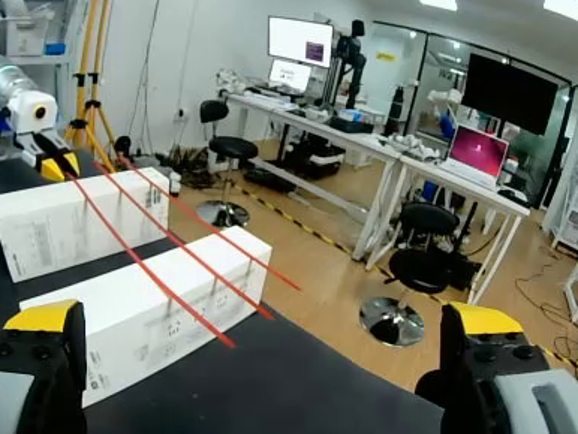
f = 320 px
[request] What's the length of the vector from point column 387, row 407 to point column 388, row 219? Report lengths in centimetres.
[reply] Around 156.4 cm.
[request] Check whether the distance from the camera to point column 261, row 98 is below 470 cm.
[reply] Yes.
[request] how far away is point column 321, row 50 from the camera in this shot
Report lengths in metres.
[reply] Around 2.179 m.
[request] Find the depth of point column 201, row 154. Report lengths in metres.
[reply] Around 2.936 m.
